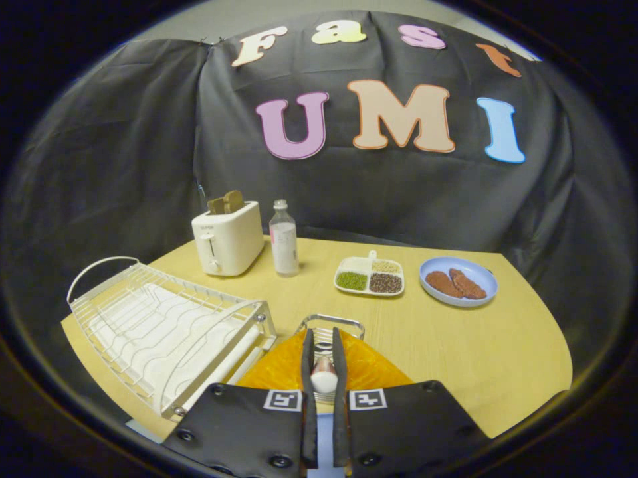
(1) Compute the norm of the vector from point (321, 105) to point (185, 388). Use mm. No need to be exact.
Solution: 889 millimeters
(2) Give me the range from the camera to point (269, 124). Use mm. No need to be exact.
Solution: 728 millimeters
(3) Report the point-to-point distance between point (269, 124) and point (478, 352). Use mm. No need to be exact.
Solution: 987 millimeters
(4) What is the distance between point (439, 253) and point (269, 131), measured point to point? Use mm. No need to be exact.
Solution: 780 millimeters
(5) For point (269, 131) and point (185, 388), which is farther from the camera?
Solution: point (269, 131)
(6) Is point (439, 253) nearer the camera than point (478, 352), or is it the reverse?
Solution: point (478, 352)
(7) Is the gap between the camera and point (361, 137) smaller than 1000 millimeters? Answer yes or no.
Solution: yes
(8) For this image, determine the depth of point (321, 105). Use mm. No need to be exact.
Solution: 636 millimeters
